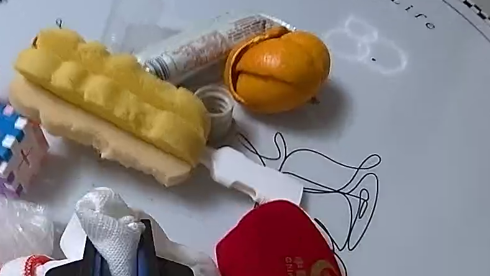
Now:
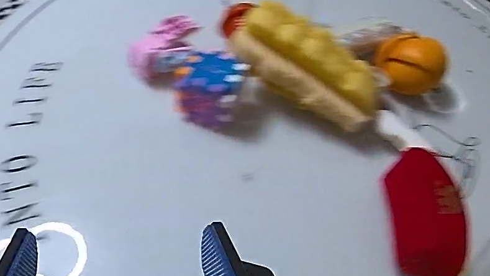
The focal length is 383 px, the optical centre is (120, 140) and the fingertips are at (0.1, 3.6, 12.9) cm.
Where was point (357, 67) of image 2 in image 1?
[169, 102]
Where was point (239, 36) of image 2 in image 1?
[15, 85]
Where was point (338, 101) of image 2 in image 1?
[141, 152]
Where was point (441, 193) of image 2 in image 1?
out of view
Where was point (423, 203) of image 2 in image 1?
out of view
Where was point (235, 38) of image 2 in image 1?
[13, 87]
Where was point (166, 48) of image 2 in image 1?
out of view
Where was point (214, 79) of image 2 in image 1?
out of view
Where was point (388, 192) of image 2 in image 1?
[220, 269]
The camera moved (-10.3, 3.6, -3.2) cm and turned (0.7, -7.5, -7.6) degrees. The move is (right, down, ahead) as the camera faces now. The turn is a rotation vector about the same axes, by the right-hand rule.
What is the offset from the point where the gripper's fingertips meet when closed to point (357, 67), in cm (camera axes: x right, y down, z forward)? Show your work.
Match in image 1: (169, 102)
Lens distortion: too large to triangulate
Depth by eye ≈ 20.7 cm
Right of the camera ≈ 15.1 cm
Down from the camera ≈ -4.7 cm
From the fingertips = (right, down, depth) - fingertips = (15.1, -4.7, 20.7) - (0.1, 3.6, 12.9) = (15.0, -8.3, 7.8) cm
Would closing now pinch that exact spot? no
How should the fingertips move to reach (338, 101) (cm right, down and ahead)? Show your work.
Match in image 1: (141, 152)
Lens distortion: too large to triangulate
Depth by eye ≈ 21.3 cm
Right of the camera ≈ 13.7 cm
Down from the camera ≈ -2.5 cm
From the fingertips = (right, down, depth) - fingertips = (13.7, -2.5, 21.3) - (0.1, 3.6, 12.9) = (13.6, -6.1, 8.4) cm
Would closing now pinch that exact spot? no
